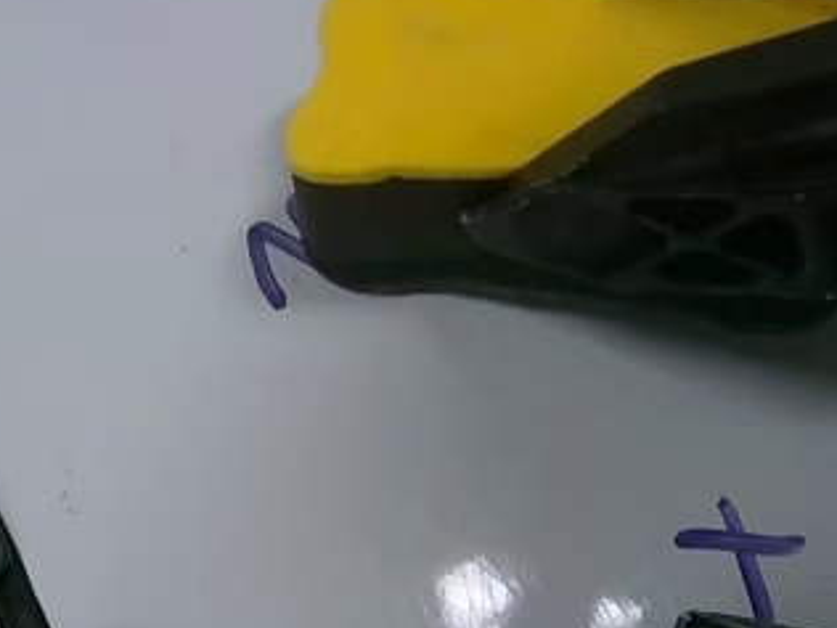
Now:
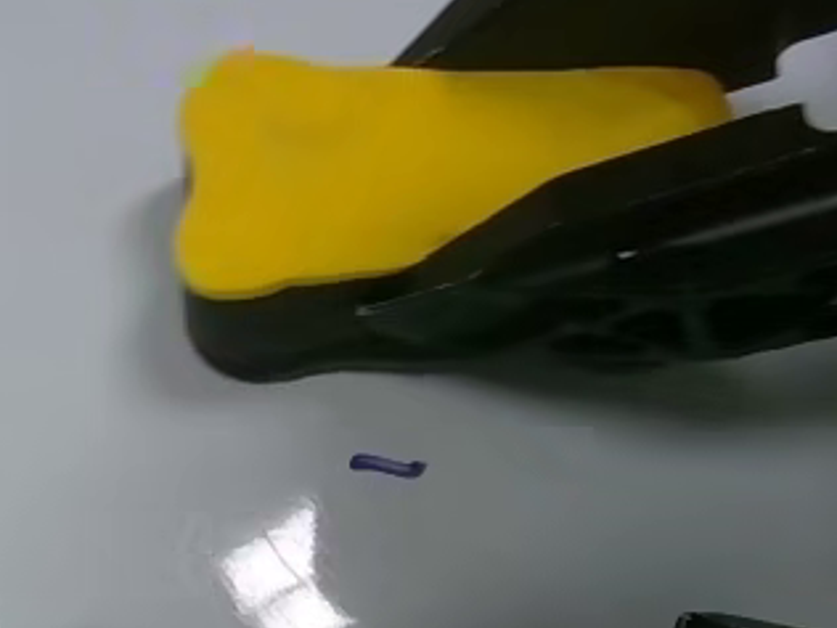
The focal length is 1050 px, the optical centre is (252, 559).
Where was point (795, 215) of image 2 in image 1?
moved
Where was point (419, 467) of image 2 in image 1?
out of view
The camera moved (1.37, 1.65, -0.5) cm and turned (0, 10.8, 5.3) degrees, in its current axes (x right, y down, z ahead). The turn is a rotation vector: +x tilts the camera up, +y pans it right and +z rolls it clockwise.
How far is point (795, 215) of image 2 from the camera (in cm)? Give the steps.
Same point in image 1: it moved, so can't triangulate
Depth by eye: about 9.8 cm
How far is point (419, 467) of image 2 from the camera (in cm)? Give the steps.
Same point in image 1: out of view, so can't triangulate
Depth by eye: about 13.5 cm
